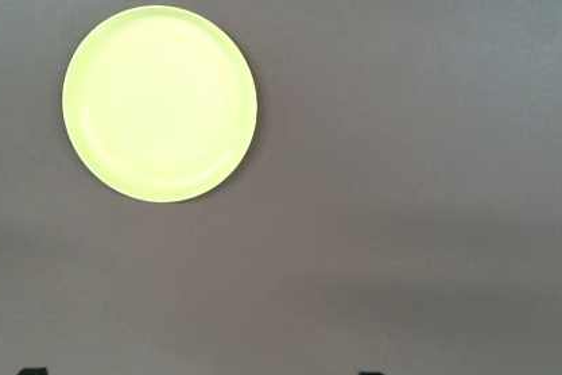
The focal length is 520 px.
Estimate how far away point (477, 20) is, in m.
0.492
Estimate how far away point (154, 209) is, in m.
0.539
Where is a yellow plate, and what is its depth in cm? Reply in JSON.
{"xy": [161, 120], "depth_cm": 51.4}
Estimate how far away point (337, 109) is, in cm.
51.3
